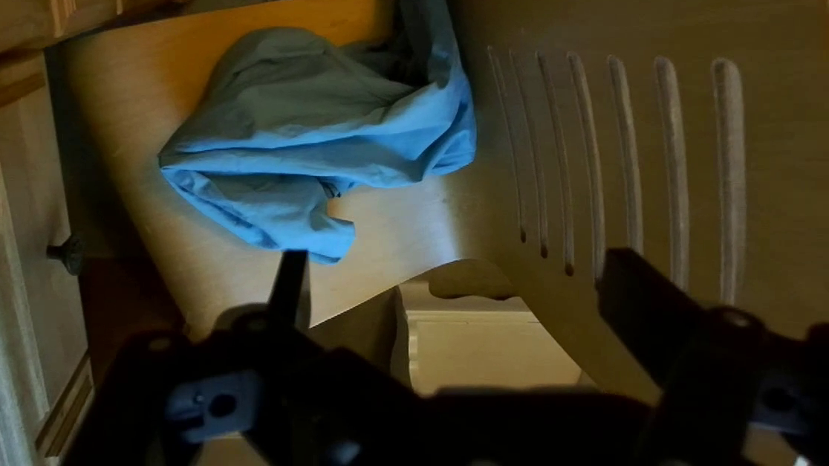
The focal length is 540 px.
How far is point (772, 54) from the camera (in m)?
0.252
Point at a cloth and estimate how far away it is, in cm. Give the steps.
Position in the image: (325, 119)
Endpoints: (204, 213), (451, 28)
Size in pixels = √((451 - 204)² + (213 - 28)²) = 309 px
True size ≈ 30.4 cm
Distance = focal length × true size / size in pixels = 540 × 30.4 / 309 = 53.1 cm
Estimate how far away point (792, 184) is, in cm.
27.1
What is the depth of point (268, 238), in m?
0.585
